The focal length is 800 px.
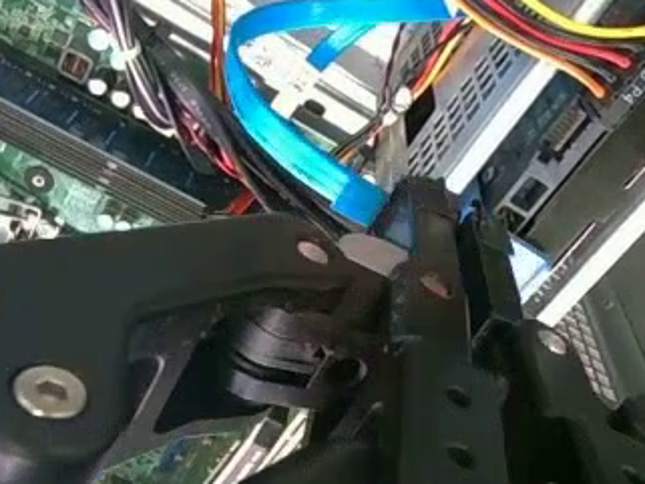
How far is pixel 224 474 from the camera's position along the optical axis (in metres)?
0.325

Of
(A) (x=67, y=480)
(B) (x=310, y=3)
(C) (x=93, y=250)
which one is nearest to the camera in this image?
(A) (x=67, y=480)

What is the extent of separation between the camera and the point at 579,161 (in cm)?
17.4

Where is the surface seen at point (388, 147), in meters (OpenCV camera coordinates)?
(0.022, -0.030, 0.257)

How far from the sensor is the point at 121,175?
31.3 cm

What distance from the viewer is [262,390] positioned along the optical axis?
107 millimetres

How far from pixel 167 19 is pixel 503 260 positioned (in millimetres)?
210

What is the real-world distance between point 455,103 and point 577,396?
121mm

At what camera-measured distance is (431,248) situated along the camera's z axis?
0.131m

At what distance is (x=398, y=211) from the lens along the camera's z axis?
14.5 centimetres

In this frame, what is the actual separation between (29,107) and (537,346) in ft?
0.746

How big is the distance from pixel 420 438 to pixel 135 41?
189 mm

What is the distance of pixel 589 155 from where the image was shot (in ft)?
0.568

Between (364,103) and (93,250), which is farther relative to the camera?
(364,103)

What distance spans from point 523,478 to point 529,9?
3.80 inches

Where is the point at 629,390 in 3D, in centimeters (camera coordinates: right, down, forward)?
(9.5, 4.6, 23.8)

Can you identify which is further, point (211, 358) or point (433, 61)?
point (433, 61)

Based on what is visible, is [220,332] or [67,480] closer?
[67,480]

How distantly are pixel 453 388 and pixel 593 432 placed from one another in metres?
0.021

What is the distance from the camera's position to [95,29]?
0.986 ft

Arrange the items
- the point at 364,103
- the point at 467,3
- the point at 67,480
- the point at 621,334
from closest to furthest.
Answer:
1. the point at 67,480
2. the point at 467,3
3. the point at 621,334
4. the point at 364,103

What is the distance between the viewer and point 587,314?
275 millimetres

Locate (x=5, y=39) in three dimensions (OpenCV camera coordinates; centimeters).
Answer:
(-11.7, -7.5, 31.0)
